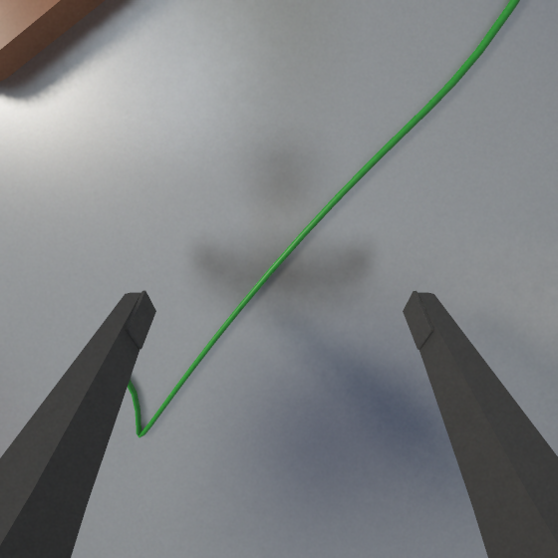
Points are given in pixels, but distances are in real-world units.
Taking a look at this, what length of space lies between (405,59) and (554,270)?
0.123 metres

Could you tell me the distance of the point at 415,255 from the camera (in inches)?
5.35

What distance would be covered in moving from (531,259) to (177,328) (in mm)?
184

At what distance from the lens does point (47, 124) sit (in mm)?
119

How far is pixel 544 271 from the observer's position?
13.8 centimetres

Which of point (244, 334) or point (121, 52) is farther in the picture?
point (244, 334)

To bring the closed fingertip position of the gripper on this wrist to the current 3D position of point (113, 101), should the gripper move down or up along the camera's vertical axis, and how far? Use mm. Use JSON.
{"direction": "up", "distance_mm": 83}

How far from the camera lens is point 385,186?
0.412 ft

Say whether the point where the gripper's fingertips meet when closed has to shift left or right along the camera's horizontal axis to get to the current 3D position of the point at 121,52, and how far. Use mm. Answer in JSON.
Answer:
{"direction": "left", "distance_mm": 63}

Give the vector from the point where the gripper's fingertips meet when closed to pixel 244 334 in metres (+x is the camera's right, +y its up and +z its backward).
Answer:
(-0.019, -0.022, -0.047)

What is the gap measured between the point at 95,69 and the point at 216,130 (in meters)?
0.053

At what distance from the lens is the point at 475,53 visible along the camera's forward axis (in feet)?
0.348

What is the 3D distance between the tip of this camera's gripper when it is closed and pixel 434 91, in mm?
106

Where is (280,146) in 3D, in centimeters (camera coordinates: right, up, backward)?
(0.1, 5.8, -12.1)

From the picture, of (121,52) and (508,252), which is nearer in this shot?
(121,52)

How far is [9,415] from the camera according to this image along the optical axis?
0.175 m

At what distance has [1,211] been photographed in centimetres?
13.2

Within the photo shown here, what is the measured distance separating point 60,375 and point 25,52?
158mm

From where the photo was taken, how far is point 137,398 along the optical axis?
0.544 ft

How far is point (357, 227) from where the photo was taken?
132 millimetres

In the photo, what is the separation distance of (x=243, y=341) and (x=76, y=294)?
0.091m

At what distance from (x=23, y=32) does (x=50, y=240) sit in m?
0.082

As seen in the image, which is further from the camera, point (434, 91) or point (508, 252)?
point (508, 252)

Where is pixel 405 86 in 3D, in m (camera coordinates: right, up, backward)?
(0.051, 0.078, -0.112)

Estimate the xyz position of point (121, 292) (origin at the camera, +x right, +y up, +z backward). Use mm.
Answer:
(-83, -7, -145)
